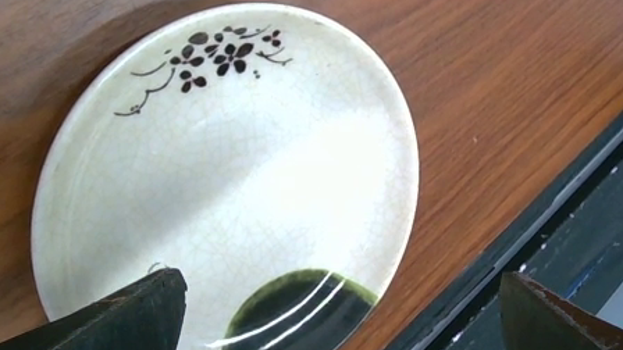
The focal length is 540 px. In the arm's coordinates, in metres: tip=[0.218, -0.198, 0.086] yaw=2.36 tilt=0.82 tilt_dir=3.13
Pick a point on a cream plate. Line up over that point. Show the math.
Cream plate: pixel (239, 153)
Spot straight below the gripper: (234, 214)
Error right in the image ≈ 0.004 m
Error up in the image ≈ 0.022 m
Image right, in the arm's axes = (cos(yaw), sin(yaw)) = (cos(2.36), sin(2.36)) = (-0.710, 0.704)
Image up, in the arm's axes = (-sin(yaw), cos(yaw)) = (-0.704, -0.710)
Move = error right · image right + error up · image up = 0.004 · (-0.710, 0.704) + 0.022 · (-0.704, -0.710) = (-0.018, -0.013) m
New position = tip + move = (0.218, -0.198) + (-0.018, -0.013) = (0.200, -0.211) m
Distance to move = √((-0.018)² + (-0.013)²) = 0.022 m
Lined up before moving (within 0.02 m)? 0.022 ≥ 0.02, so no
